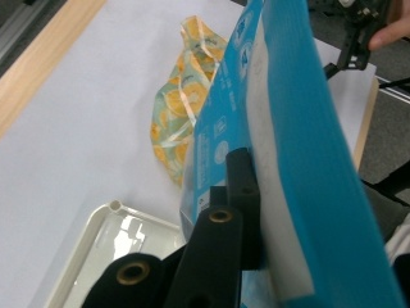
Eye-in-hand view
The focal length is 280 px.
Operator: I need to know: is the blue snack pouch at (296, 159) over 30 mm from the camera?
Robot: Yep.
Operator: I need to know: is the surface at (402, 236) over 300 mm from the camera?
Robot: Yep.
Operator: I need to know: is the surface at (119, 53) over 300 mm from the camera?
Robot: Yep.
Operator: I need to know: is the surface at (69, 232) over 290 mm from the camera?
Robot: Yep.
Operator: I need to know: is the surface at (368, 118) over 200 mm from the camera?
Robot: Yep.
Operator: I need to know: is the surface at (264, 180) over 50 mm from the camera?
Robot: Yep.
